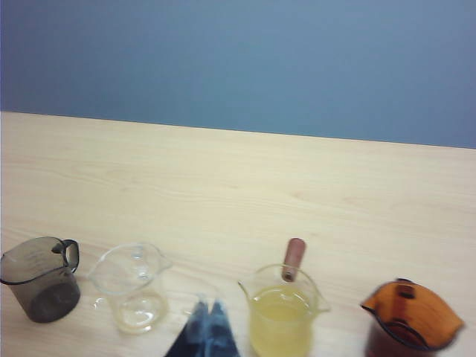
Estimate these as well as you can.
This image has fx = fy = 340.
<question>How wide must the gripper open to fit around the reddish-brown stub handle located at (294, 257), in centimetres? Leave out the unit.</question>
<answer>1.7</answer>
<question>Give the depth of the reddish-brown stub handle located at (294, 257) relative to the camera. Measure in centimetres. Leave out the unit.</question>
<answer>32.4</answer>
